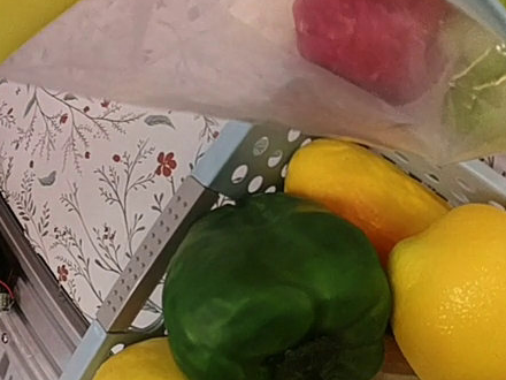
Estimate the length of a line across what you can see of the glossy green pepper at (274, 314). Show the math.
Actual span ≈ 6.3 cm
Edges: (173, 349), (385, 277)
Span in pixels = √((385 − 173)² + (349 − 277)²) = 224 px
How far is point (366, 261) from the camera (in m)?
0.108
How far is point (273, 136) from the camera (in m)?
0.169
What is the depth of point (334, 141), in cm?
16.8
